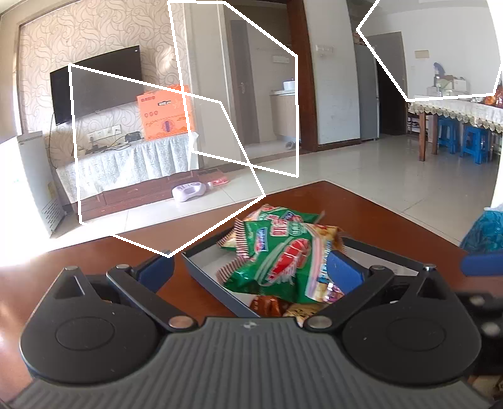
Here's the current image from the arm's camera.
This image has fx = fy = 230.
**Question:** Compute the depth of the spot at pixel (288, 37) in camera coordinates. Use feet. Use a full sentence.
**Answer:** The scene depth at the spot at pixel (288, 37) is 11 ft.

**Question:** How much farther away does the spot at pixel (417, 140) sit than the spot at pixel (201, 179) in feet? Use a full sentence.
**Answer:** Taking the spot at pixel (201, 179) as the reference, the spot at pixel (417, 140) is farther away by 4 ft.

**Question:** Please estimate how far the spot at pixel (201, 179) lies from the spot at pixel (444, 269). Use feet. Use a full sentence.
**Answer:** The Euclidean distance from the spot at pixel (201, 179) to the spot at pixel (444, 269) measures 6 ft.

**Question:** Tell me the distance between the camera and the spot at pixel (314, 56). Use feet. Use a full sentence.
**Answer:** The range from the camera to the spot at pixel (314, 56) is 8 ft.

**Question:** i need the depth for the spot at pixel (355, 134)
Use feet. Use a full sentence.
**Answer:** In this image, the depth of the spot at pixel (355, 134) is roughly 10 ft.

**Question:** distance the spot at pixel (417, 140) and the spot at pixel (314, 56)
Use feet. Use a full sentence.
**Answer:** The vector from the spot at pixel (417, 140) to the spot at pixel (314, 56) has a length of 7 ft.

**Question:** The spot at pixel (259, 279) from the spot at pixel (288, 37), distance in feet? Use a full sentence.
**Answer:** The direct distance between the spot at pixel (259, 279) and the spot at pixel (288, 37) works out to 14 ft.

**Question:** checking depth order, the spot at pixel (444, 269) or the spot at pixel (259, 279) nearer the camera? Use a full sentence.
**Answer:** Depth-wise, of the spot at pixel (444, 269) and the spot at pixel (259, 279), the nearer is the spot at pixel (259, 279).

